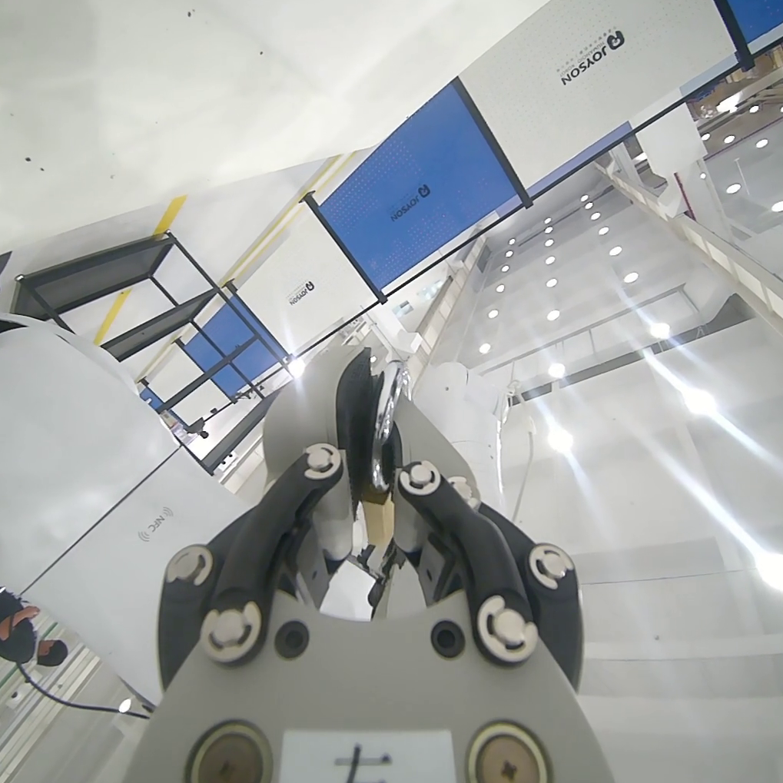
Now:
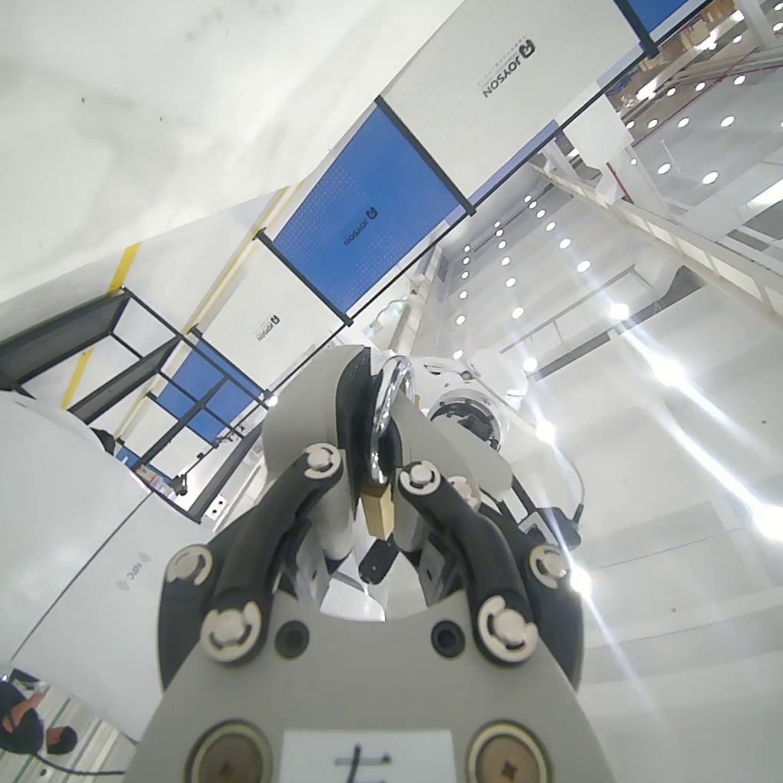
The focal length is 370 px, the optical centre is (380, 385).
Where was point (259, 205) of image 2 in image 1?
[312, 168]
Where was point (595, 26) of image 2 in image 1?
[690, 28]
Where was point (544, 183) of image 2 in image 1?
[604, 184]
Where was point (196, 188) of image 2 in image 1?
[274, 138]
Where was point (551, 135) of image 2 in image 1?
[623, 137]
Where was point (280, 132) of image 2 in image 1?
[370, 89]
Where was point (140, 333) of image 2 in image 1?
[178, 280]
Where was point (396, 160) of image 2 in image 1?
[459, 138]
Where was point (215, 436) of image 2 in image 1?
[236, 391]
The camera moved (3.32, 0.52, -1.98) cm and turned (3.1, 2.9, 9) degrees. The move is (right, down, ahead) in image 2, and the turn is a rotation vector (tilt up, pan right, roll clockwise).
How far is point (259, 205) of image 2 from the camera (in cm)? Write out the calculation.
In image 1: (312, 168)
Lens distortion: small
With the camera's turn undone = (312, 168) rotated by (-3.1, -2.9, -9) degrees = (264, 206)
Parallax in x = 264 - 259 = 5 px, too small to triangulate
Depth ≈ 276.8 cm
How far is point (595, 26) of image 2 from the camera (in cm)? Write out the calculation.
In image 1: (690, 28)
Lens distortion: too large to triangulate
Depth ≈ 204.3 cm
